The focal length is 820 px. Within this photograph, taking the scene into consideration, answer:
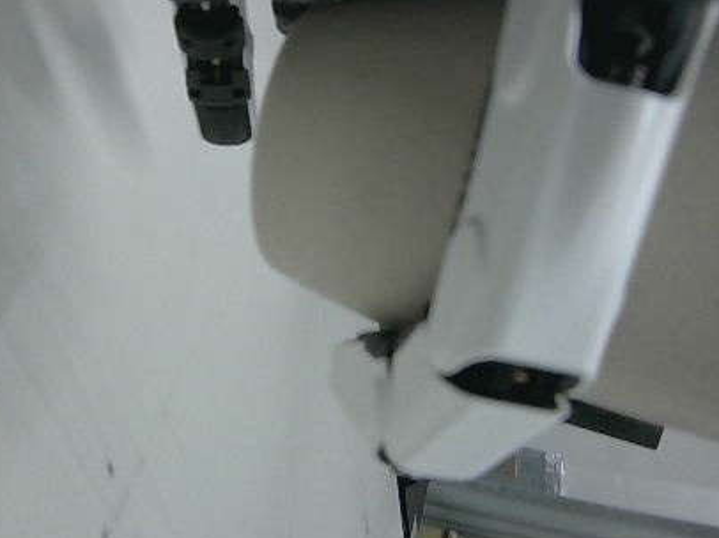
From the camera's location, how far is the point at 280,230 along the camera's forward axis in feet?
0.38

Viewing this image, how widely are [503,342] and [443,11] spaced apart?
0.04 metres

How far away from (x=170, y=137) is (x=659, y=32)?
30.5cm

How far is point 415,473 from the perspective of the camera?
0.11m

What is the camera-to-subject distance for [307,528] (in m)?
0.66

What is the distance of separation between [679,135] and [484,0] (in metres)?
0.03

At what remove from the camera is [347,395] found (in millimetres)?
122

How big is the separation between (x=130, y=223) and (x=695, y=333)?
26.9 centimetres

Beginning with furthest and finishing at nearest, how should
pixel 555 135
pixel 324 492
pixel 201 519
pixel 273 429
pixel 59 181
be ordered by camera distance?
pixel 324 492 → pixel 273 429 → pixel 201 519 → pixel 59 181 → pixel 555 135

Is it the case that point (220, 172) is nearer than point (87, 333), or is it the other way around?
point (87, 333)

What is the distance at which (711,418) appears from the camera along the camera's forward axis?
0.10m

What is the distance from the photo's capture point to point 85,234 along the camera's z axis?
29.9 cm

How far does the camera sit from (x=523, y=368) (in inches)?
3.49

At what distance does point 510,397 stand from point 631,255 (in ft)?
0.07

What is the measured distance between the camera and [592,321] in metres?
0.09

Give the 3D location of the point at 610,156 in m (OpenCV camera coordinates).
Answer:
(0.023, -0.010, 0.077)

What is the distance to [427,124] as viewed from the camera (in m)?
0.10

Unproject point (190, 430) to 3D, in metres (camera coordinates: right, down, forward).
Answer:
(-0.085, 0.081, 0.415)

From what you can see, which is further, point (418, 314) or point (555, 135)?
point (418, 314)

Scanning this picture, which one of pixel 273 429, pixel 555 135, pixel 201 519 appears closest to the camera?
pixel 555 135

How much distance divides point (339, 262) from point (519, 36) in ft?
0.14

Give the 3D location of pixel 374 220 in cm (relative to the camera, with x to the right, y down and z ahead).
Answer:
(0.2, -0.6, 10.7)
